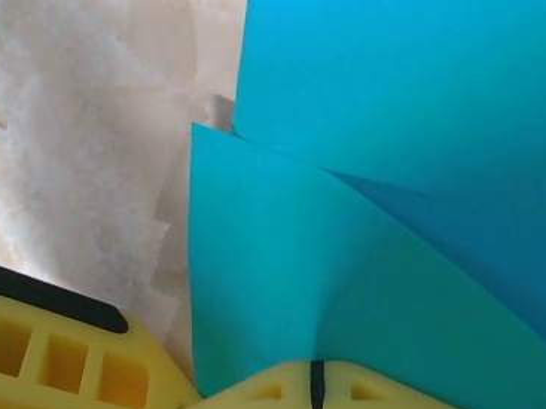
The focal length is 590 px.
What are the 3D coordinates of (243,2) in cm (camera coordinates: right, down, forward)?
(-0.5, -3.1, 9.0)

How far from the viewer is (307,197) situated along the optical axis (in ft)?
0.288

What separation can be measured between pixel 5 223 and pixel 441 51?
0.163 meters

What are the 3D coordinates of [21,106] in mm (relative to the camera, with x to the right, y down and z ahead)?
(-67, -27, 161)

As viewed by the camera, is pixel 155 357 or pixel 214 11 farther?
pixel 155 357

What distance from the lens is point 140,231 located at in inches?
5.10

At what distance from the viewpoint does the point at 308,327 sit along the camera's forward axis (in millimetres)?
94

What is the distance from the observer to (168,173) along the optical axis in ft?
0.382

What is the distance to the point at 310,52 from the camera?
8.2cm

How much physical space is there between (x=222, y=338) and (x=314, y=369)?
0.030 metres

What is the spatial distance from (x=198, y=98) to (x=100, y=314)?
0.050m

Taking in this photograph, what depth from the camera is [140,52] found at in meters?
0.113

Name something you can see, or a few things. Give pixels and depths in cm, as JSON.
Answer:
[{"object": "paper", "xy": [511, 33], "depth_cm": 6.0}]

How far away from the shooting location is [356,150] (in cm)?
7.9

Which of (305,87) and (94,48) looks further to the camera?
(94,48)

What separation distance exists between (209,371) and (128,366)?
0.62 inches

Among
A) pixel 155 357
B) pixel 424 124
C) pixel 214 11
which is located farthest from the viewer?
pixel 155 357

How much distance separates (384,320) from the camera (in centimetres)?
8.2
